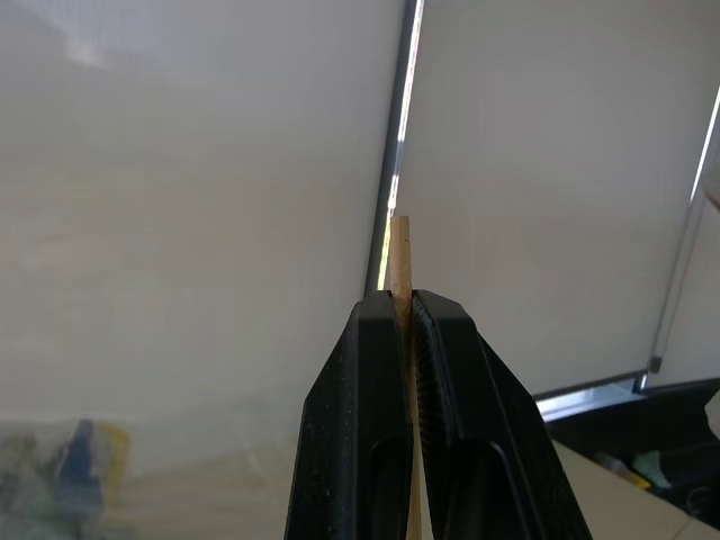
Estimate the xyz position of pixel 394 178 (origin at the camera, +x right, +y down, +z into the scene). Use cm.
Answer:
(6.2, -16.6, 78.3)

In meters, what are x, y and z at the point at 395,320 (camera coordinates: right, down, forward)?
(0.006, 0.008, 0.079)

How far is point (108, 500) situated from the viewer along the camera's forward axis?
457mm

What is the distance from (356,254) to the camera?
2.571ft

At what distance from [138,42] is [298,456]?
622mm

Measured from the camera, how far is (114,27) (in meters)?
0.522

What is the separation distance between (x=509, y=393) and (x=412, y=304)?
3.2 cm

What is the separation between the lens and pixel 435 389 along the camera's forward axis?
69 millimetres

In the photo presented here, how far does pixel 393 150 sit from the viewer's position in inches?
30.28

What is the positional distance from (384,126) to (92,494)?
0.642 meters

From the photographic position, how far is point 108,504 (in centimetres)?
45.0

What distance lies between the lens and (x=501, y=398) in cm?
6.5

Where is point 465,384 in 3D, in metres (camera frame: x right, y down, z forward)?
(0.016, 0.016, 0.066)

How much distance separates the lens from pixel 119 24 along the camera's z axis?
1.720 ft

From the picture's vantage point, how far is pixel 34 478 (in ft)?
1.452
